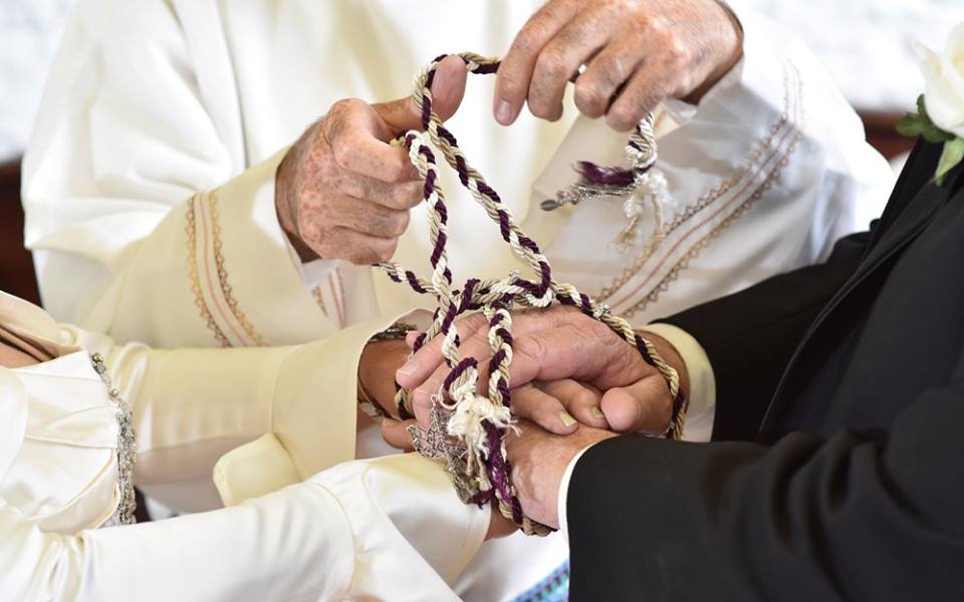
Could you estimate how far the shirt cuff seen at x=696, y=380 is from the camera? Use m. Return JSON. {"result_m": 1.125}
Find the distance between the suit lapel seen at x=878, y=254 and the camera. Use m. Return JSON. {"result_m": 0.953}
Between the spot at x=939, y=253 and the spot at x=290, y=456, what's closest to the camera? Return JSON. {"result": "spot at x=939, y=253"}
Looking at this photo, what's the depth of the braided wedding cord seen at x=493, y=302? Use m. Return JSON. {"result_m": 1.009}
